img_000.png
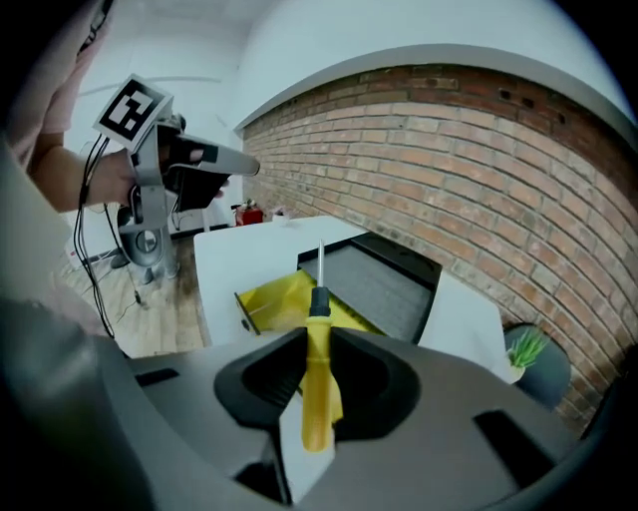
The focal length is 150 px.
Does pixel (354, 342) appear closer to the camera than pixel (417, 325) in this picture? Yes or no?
yes
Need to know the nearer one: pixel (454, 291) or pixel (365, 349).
pixel (365, 349)
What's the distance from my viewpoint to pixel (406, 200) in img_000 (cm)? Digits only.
46.8
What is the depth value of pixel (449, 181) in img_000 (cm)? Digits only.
34.8
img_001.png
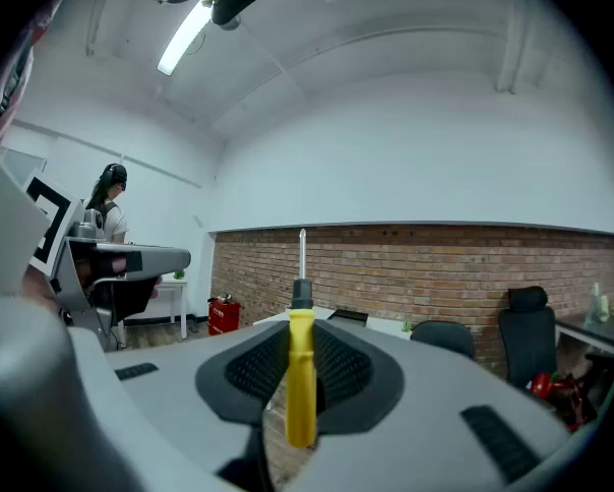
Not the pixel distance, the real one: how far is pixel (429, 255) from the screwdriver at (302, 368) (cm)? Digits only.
114.2
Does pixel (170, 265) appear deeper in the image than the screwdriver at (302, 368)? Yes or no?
yes
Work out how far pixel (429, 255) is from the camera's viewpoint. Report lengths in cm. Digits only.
88.3
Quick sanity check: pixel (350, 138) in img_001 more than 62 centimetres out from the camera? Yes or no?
yes
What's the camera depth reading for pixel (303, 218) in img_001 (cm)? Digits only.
124.9
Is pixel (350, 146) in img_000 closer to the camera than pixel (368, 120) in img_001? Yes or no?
yes
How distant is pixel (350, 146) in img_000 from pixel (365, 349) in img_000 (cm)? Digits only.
72.6
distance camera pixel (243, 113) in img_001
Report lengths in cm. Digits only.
175.5
